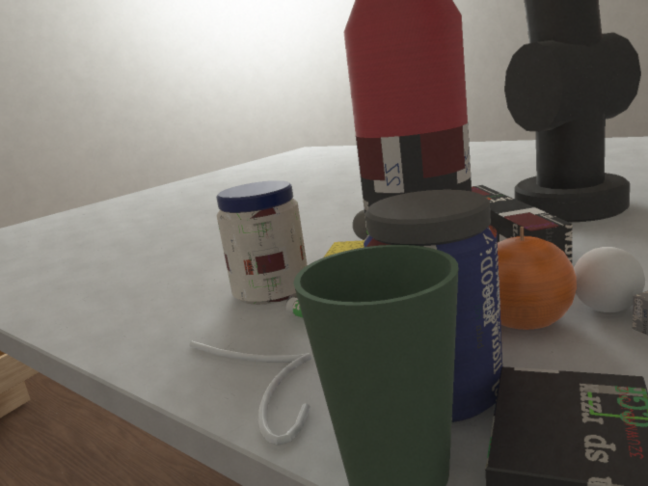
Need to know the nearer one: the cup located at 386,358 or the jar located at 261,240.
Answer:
cup
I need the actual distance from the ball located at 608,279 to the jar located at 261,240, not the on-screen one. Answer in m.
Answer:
0.29
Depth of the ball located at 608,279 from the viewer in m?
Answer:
0.39
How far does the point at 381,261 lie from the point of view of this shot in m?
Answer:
0.29
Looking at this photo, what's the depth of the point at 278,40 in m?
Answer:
2.77
